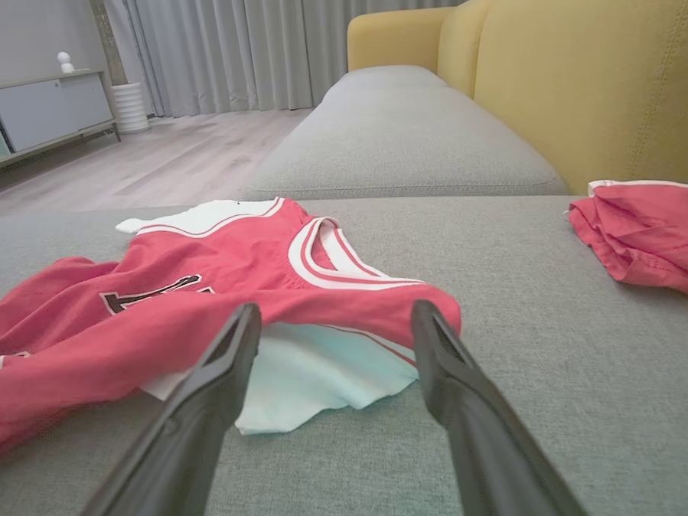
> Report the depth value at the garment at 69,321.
23cm
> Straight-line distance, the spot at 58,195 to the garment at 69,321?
201cm
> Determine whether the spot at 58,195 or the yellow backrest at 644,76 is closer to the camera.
the yellow backrest at 644,76
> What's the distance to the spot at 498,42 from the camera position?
118cm
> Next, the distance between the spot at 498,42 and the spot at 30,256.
130cm
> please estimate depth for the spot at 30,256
36cm
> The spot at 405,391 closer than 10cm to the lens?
no
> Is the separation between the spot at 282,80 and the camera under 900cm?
yes
